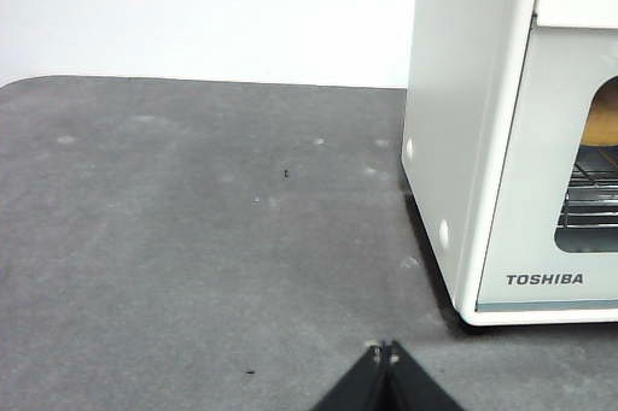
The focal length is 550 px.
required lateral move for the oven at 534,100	Right.
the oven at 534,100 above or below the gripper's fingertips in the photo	Above.
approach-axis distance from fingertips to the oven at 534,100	0.129 meters.
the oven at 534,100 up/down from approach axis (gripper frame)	Up: 0.049 meters.
